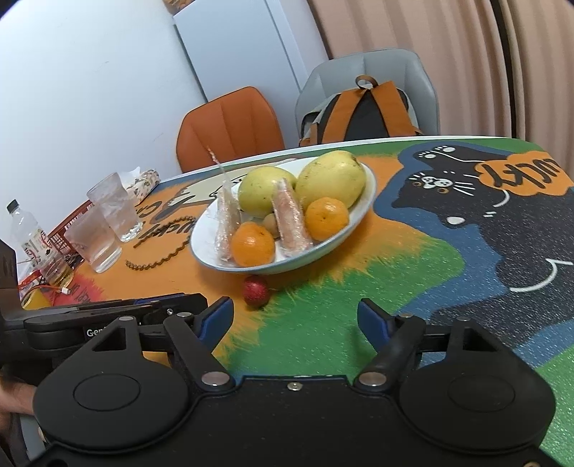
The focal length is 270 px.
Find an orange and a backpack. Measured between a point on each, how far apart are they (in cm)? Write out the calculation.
Orange: at (325, 214), depth ≈ 22.5 cm
Backpack: at (379, 111), depth ≈ 63.6 cm
Offset across the image ≈ 37.6 cm
Depth offset = 63.6 − 22.5 = 41.1 cm
Total distance = √(offset across the image² + depth offset²) = √(37.6² + 41.1²) = 55.7 cm
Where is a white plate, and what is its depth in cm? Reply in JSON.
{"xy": [204, 232], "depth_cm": 29.2}
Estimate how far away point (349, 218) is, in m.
0.23
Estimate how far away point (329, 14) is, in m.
1.06
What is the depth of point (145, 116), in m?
0.92
